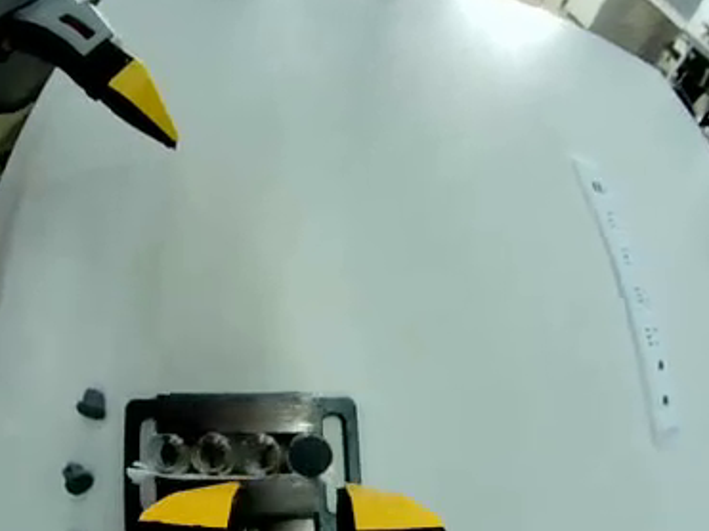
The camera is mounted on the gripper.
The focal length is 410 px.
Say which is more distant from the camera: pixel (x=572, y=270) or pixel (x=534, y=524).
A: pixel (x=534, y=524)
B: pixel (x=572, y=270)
B
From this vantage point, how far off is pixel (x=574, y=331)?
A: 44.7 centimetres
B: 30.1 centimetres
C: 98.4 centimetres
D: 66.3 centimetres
B
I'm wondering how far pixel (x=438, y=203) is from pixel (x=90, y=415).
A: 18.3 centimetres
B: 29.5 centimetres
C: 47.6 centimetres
B
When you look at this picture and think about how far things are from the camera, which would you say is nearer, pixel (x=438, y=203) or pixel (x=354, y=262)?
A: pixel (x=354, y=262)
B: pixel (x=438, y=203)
A
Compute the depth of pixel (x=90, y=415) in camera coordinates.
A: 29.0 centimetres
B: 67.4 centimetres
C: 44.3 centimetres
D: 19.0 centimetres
D
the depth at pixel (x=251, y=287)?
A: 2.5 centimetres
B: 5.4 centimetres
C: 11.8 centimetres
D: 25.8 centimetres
D
